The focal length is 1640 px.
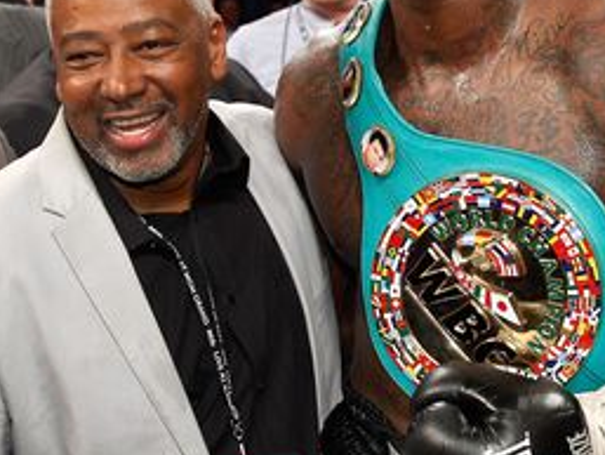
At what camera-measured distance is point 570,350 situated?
7.18 feet

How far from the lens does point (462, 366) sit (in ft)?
6.79

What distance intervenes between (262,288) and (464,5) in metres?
0.47

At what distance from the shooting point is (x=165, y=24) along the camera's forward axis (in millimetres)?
2143

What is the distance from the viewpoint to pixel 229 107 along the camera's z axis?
2464mm

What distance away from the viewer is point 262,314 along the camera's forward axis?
223 centimetres

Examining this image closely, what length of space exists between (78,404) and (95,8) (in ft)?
1.66

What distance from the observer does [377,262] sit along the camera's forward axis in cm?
227

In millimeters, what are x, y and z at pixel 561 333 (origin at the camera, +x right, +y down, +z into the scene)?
(347, 142, 2192)

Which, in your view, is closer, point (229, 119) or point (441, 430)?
point (441, 430)

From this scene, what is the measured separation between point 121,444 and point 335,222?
0.48 metres

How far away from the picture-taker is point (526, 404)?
1.99 meters

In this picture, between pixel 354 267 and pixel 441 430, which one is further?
pixel 354 267

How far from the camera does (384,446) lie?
2303mm

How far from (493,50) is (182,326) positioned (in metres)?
0.56

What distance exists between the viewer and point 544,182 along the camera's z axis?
2112mm

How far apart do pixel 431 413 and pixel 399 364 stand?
292mm

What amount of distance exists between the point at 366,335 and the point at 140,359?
0.43m

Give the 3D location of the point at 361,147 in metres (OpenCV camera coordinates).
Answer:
(0.08, -0.11, 2.29)

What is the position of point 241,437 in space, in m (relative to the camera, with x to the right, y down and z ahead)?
(-0.08, 0.27, 2.18)
